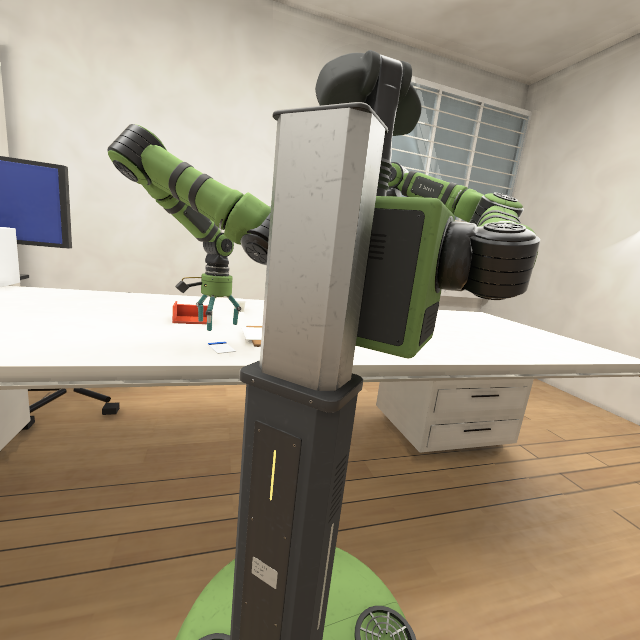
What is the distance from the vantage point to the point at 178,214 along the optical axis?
2.555 feet

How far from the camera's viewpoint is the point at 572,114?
3.08m

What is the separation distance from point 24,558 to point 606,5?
4.43m

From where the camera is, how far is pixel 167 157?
64.1cm

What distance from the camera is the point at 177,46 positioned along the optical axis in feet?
8.50

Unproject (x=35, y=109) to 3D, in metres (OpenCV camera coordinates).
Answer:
(-2.086, -1.543, 2.442)

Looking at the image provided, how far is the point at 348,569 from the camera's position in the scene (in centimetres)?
87.8

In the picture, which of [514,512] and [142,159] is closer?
[142,159]

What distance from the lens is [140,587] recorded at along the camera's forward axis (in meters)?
1.00

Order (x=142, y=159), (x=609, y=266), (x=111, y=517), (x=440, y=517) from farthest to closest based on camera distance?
1. (x=609, y=266)
2. (x=440, y=517)
3. (x=111, y=517)
4. (x=142, y=159)

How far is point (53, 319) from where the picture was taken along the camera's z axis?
1048 mm

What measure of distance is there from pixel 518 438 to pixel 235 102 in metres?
3.32

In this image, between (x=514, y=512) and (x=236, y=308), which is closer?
(x=236, y=308)

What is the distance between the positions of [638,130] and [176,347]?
3.66 metres

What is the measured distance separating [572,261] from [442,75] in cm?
216.0

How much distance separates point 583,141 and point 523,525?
327.8 cm

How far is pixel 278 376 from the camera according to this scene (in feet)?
1.49

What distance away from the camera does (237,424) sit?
75.97 inches

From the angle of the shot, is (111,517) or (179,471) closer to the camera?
(111,517)

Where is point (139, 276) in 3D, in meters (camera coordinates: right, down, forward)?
(-1.573, -0.379, 2.902)

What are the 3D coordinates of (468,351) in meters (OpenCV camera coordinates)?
(0.541, 0.115, 1.214)

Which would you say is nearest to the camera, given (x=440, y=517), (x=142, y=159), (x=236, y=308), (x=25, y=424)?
(x=142, y=159)

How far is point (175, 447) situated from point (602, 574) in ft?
6.03
